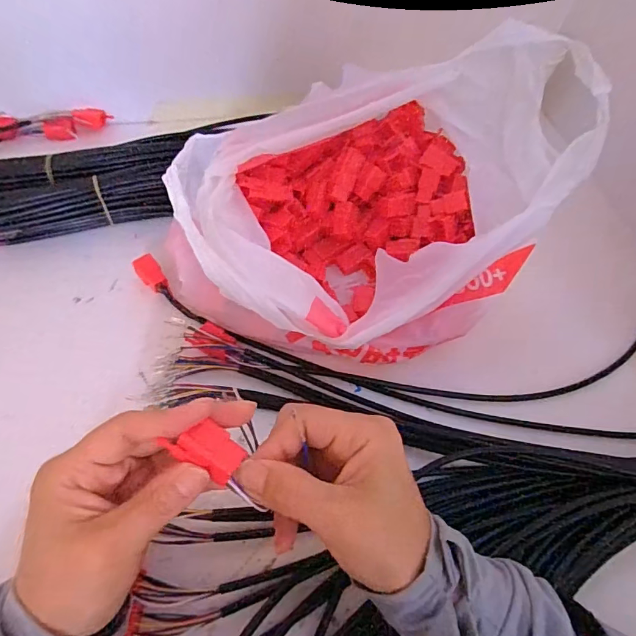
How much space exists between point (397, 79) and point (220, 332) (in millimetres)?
261

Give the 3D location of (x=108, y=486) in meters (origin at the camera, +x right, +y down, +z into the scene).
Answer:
(-0.098, 0.079, 0.210)

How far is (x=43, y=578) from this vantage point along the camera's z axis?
0.621 feet

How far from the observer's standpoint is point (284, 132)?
35.8 cm

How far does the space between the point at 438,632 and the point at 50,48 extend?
2.318 ft

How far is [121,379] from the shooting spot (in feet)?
1.14

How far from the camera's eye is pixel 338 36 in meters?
0.63

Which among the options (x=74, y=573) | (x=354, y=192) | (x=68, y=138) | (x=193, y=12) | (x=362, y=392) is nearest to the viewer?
(x=74, y=573)

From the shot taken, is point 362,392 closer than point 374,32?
Yes

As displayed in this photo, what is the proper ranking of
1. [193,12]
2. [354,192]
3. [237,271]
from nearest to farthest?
1. [237,271]
2. [354,192]
3. [193,12]

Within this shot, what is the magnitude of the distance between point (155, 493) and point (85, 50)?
0.60m

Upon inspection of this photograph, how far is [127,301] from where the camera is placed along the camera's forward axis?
39.2 cm

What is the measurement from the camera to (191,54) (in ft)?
2.02

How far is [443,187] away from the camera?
393 millimetres

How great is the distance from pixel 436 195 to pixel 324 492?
0.942 ft

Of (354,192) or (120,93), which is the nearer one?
(354,192)

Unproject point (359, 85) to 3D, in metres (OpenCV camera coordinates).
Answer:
(0.035, -0.195, 0.375)

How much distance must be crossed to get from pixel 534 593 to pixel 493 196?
28.2 centimetres

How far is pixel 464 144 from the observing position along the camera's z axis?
385 millimetres

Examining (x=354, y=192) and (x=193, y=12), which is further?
(x=193, y=12)

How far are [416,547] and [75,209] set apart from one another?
422 mm

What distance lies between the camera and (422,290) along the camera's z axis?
32.6 cm

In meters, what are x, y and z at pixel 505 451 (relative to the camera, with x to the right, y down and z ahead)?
(0.130, 0.093, 0.311)
